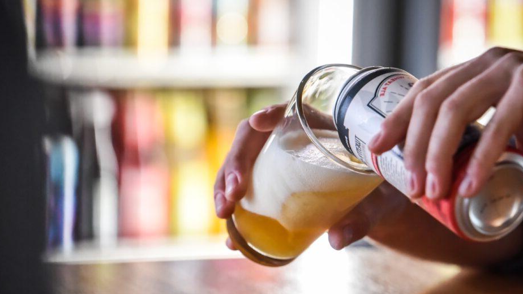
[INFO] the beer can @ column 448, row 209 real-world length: 0.112 m
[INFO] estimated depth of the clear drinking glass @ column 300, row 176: 0.564 m
